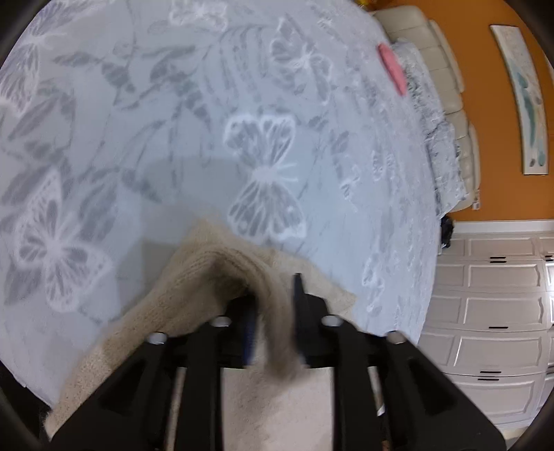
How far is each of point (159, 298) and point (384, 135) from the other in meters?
0.472

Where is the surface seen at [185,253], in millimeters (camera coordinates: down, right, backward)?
(16, -52, -114)

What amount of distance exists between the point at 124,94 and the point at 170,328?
0.142 metres

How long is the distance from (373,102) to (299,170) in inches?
13.04

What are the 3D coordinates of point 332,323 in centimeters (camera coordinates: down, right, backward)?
(3.8, 2.2, -7.6)

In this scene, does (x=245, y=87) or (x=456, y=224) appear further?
(x=456, y=224)

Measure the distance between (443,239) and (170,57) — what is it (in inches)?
103.40

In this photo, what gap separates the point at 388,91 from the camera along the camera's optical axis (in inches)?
19.51

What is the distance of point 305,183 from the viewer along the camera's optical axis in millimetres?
194

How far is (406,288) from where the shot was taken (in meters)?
0.497

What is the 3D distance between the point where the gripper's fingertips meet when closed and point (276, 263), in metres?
0.029

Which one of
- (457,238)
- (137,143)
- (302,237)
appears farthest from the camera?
(457,238)

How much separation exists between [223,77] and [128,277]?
0.154 meters

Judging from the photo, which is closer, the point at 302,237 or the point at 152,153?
the point at 152,153

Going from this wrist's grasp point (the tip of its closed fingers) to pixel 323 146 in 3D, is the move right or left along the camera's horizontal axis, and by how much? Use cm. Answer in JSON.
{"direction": "right", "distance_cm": 5.2}

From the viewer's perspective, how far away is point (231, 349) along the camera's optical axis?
0.218 feet

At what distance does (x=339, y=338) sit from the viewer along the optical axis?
66mm

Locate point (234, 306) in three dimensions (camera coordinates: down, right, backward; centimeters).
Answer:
(3.6, -1.9, -9.0)

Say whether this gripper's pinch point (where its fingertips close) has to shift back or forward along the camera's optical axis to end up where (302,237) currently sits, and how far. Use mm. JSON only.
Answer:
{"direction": "forward", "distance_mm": 59}

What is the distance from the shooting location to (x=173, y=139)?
112 millimetres

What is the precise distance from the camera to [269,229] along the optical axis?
0.539 ft

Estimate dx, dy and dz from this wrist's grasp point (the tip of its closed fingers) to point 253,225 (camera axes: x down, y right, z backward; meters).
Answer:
(-0.035, -0.016, -0.023)

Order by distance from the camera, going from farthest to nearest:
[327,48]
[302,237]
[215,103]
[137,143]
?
[327,48]
[302,237]
[215,103]
[137,143]

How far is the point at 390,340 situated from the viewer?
0.205 ft

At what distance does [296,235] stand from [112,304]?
15.1 centimetres

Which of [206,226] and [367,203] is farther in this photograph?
[367,203]

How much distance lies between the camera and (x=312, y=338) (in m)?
0.072
